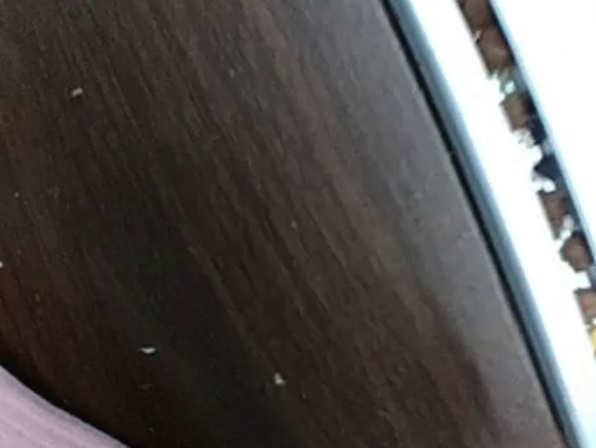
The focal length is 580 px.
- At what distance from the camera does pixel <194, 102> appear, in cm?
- 13 centimeters
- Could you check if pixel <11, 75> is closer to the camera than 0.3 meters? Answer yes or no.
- yes
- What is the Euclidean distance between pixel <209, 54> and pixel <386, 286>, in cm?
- 7 centimeters
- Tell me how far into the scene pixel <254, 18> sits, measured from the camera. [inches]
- 5 inches
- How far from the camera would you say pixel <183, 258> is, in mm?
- 136 millimeters
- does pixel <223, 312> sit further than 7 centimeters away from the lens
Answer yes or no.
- yes
